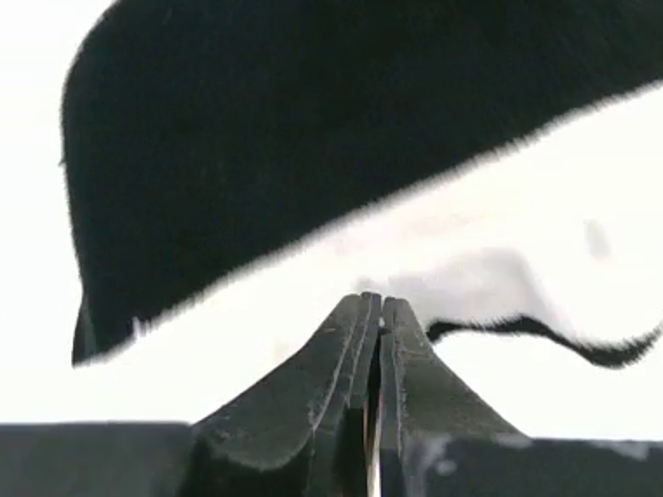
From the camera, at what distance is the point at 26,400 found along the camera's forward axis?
14.19 inches

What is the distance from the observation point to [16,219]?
1.194 ft

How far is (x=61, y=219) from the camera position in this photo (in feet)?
1.179

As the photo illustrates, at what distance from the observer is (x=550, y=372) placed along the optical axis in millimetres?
313

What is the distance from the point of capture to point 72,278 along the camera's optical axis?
1.164ft

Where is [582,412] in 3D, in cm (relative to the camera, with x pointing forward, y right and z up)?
(30.9, 11.7, -7.7)

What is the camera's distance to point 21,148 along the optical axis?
36.5 cm

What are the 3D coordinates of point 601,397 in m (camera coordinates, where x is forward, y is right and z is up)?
(0.309, 0.126, -0.070)

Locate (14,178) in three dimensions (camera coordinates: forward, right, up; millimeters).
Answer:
(365, -161, 36)

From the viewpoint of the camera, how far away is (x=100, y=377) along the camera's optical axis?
0.349 meters

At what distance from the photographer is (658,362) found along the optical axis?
0.307m

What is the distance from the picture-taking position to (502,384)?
0.314 meters
